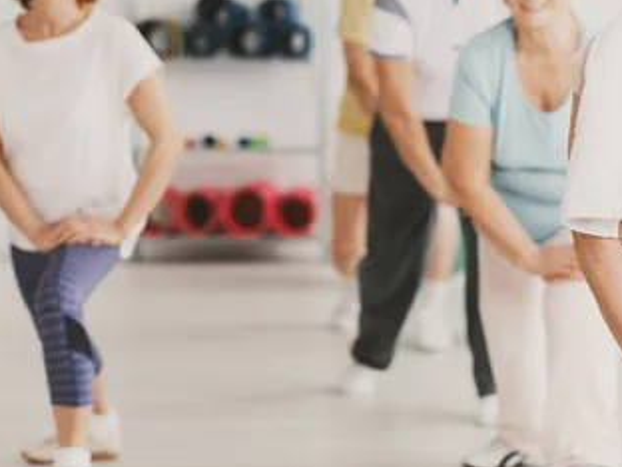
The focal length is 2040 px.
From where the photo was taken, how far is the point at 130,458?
5.24 m

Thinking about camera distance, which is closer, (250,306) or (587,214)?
(587,214)

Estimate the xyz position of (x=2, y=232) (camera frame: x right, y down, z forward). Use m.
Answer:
(-1.46, -0.01, 9.76)

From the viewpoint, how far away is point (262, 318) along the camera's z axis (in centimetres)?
785

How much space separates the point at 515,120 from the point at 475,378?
134 centimetres

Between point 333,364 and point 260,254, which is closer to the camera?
point 333,364

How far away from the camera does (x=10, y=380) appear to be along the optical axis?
21.0ft

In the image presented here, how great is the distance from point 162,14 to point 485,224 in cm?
554

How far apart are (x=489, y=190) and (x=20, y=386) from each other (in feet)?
7.45

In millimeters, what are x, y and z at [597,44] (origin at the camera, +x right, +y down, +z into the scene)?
(434, -286, 3070)

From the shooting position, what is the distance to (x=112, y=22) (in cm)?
464

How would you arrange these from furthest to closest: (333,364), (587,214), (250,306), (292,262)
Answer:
(292,262), (250,306), (333,364), (587,214)

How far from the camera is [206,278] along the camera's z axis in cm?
913

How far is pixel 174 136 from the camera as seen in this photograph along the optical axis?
4.63m

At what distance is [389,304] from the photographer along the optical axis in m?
5.93

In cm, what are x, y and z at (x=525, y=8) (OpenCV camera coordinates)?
(47, -50, 448)

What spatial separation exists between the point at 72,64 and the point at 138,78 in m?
0.15

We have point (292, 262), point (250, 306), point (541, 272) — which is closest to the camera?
point (541, 272)

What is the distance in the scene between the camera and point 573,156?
3.07 m

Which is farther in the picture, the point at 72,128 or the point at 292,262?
the point at 292,262

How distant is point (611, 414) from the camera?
182 inches

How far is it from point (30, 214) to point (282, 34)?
4951 millimetres

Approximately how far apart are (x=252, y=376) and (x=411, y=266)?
880 millimetres
